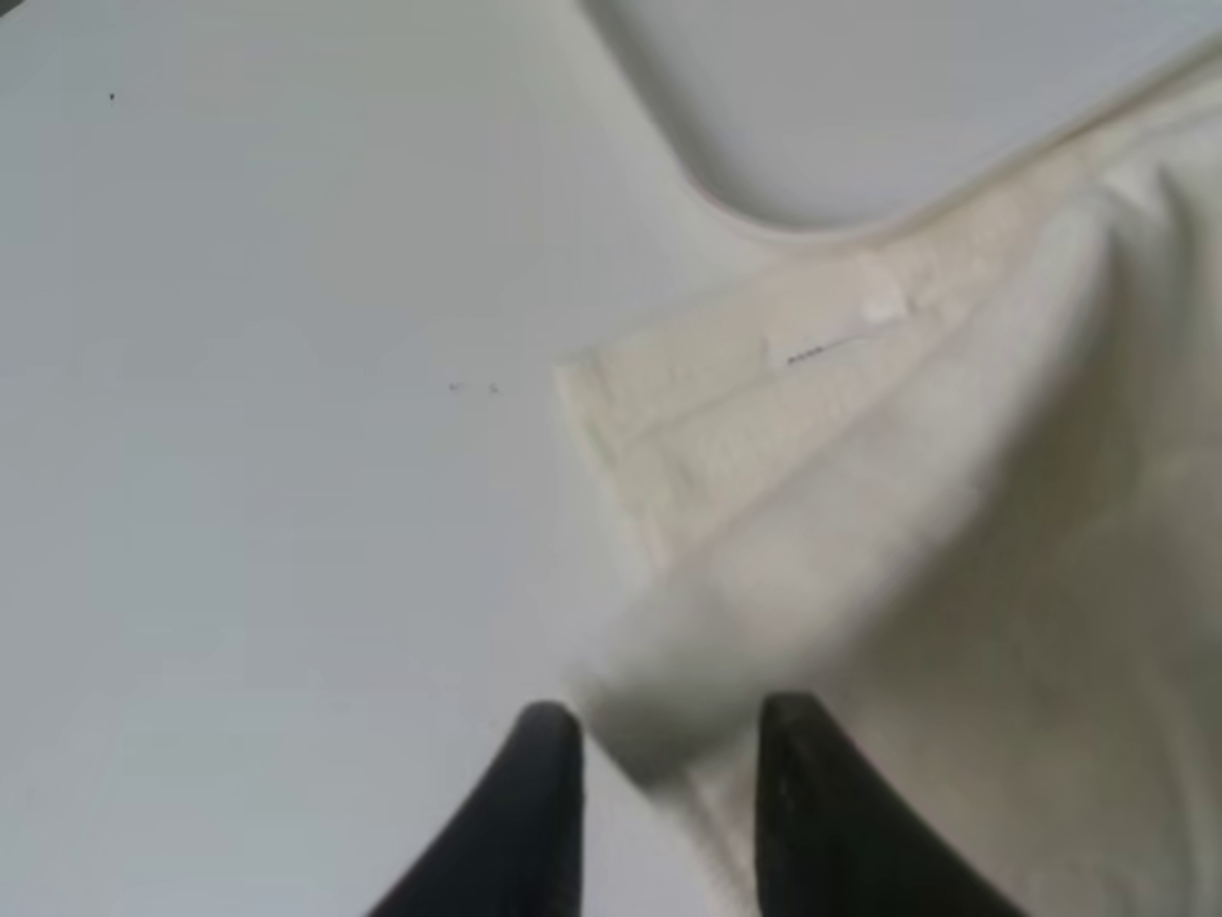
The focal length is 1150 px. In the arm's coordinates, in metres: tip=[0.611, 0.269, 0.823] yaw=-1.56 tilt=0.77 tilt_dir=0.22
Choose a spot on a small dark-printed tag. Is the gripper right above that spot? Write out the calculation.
Small dark-printed tag: pixel (841, 335)
Where the gripper would land: (734, 797)
Error right in the image ~ 0.025 m
Error up in the image ~ 0.085 m
Image right, in the arm's axes = (cos(yaw), sin(yaw)) = (cos(-1.56), sin(-1.56)) = (0.011, -1.000)
Image up, in the arm's axes = (-sin(yaw), cos(yaw)) = (1.000, 0.011)
Move = error right * image right + error up * image up = 0.025 * (0.011, -1.000) + 0.085 * (1.000, 0.011) = (0.085, -0.024) m
Goal = tip + move = (0.611, 0.269) + (0.085, -0.024) = (0.696, 0.245) m
Distance to move = sqrt(0.085**2 + (-0.024)**2) = 0.088 m
Lined up (within 0.02 m)? 0.088 >= 0.02, so no
